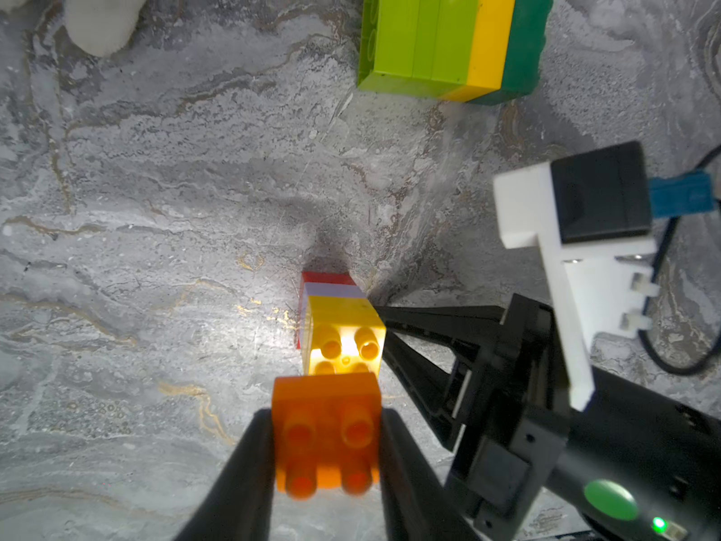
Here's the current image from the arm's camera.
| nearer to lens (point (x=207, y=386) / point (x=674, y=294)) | Point (x=207, y=386) |
